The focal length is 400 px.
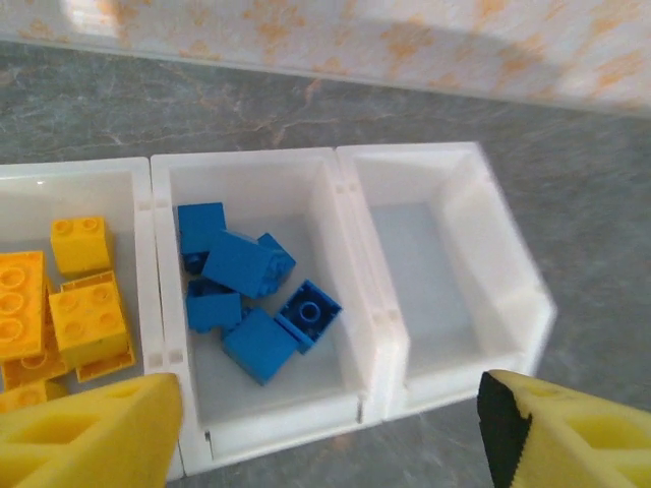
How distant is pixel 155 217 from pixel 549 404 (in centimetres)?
21.2

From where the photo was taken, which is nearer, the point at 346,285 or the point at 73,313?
the point at 73,313

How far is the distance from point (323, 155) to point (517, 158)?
270 millimetres

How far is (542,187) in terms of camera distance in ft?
1.395

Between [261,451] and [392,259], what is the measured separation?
0.591ft

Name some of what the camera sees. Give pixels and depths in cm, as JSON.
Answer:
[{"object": "tray", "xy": [351, 255], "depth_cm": 24.7}]

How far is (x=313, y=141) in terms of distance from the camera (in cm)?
38.1

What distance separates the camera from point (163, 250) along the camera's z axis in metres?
0.220

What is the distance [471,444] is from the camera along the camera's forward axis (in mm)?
291

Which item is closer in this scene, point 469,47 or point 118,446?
point 118,446

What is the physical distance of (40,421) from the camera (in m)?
0.071

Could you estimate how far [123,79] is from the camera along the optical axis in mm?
364

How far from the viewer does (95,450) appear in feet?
0.210

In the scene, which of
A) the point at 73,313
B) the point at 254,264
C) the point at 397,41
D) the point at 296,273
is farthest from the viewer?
the point at 397,41

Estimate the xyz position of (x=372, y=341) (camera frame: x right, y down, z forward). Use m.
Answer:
(0.030, 0.056, 0.231)

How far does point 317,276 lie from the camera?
31.6 cm

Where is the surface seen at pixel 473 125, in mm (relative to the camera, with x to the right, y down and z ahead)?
(170, -133, 443)

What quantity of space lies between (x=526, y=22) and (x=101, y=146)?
1.441ft
